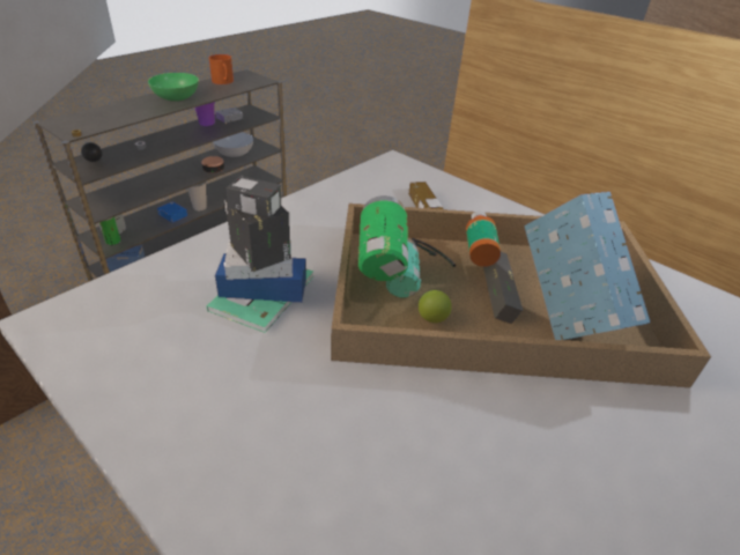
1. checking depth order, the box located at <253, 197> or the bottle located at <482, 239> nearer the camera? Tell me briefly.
The box, I think.
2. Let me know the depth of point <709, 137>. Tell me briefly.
Point <709, 137> sits about 127.8 centimetres away.
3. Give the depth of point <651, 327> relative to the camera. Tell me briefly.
Estimated at 99.3 centimetres.
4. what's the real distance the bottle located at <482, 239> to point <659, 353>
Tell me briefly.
Around 35.6 centimetres, point to point.
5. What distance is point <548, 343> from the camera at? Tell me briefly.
84.0 centimetres.
